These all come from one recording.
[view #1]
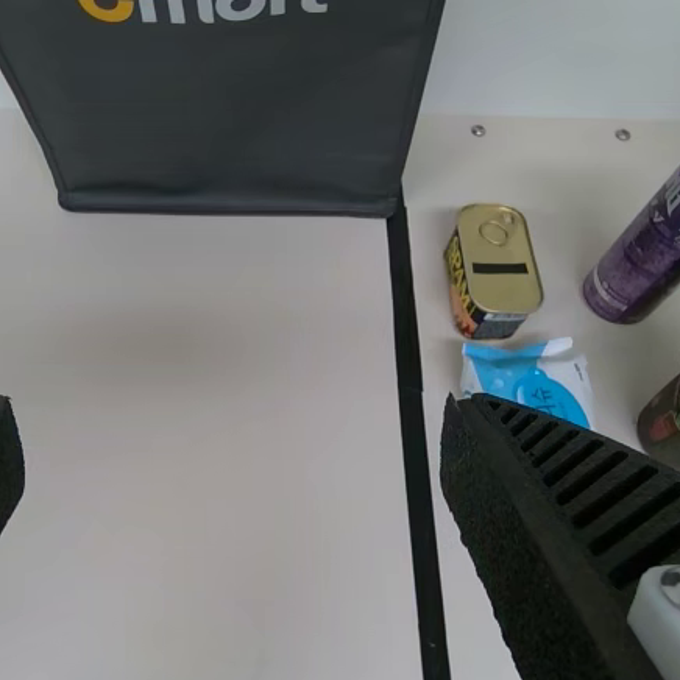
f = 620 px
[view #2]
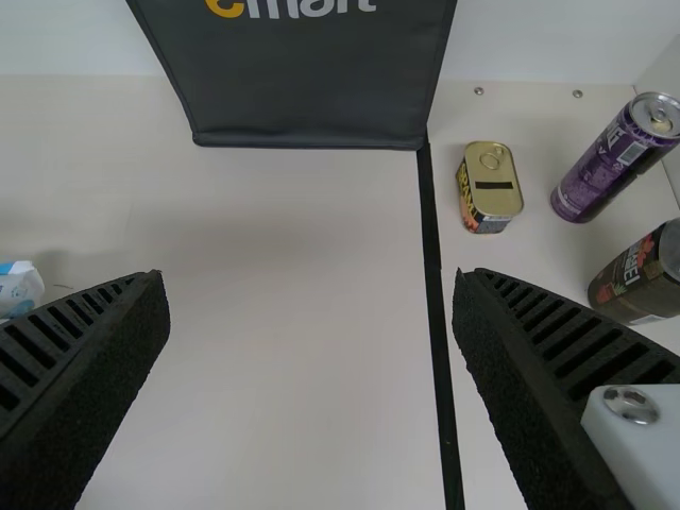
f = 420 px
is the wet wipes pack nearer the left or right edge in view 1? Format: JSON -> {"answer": "right"}
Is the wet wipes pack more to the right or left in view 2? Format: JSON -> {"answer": "left"}
